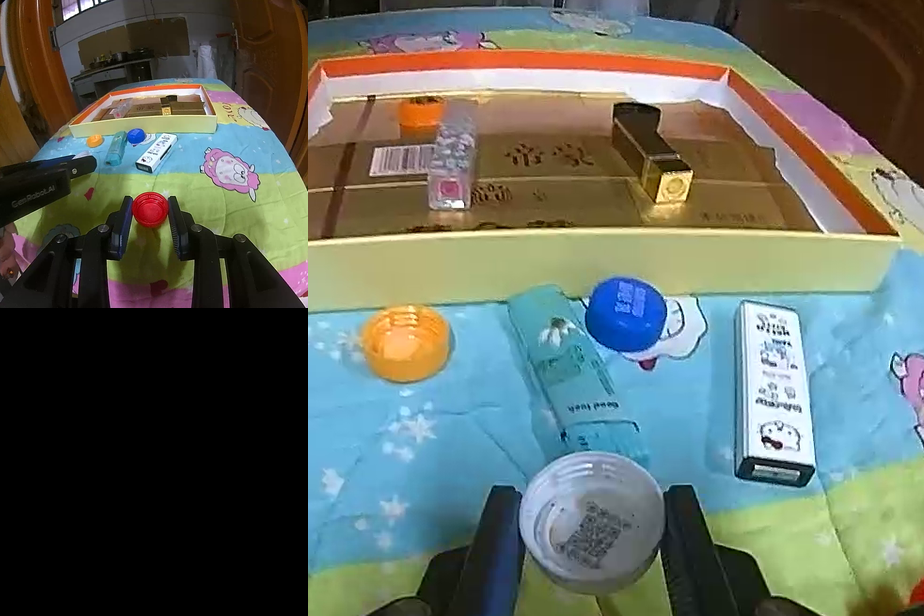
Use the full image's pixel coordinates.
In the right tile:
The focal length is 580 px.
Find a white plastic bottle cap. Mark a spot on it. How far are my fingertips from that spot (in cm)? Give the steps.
Where the fingertips would meet: pixel (593, 504), depth: about 13.1 cm
White plastic bottle cap: pixel (591, 521), depth: about 11.7 cm
Ahead = object depth - fingertip depth = 11.7 - 13.1 = -1.4 cm
Right of the fingertips: about 0.0 cm
Down from the fingertips: about 0.0 cm
Total distance = sqrt(ahead^2 + right^2 + down^2) = sqrt((-1.4)^2 + 0.0^2 + 0.0^2) = 1.4 cm
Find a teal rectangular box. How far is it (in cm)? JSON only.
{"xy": [567, 378], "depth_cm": 18.9}
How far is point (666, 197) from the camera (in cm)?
28.5
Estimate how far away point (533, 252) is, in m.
0.209
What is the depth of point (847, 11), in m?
0.761
